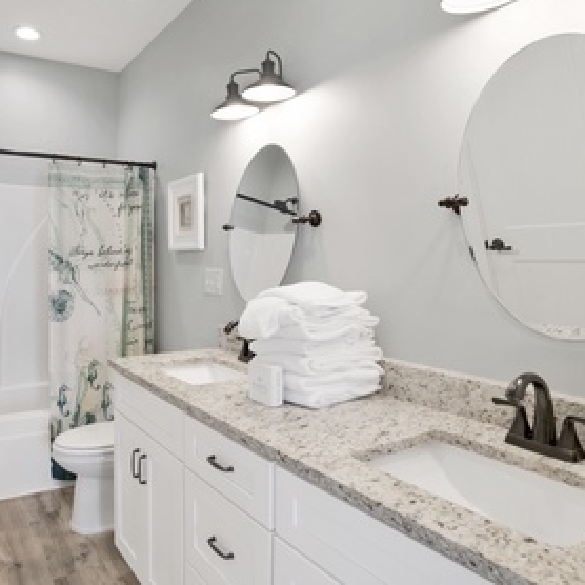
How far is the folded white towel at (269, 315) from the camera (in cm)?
151.2
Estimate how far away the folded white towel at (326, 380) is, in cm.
149.6
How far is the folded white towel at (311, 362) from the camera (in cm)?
151.9
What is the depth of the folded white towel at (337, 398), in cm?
147.5
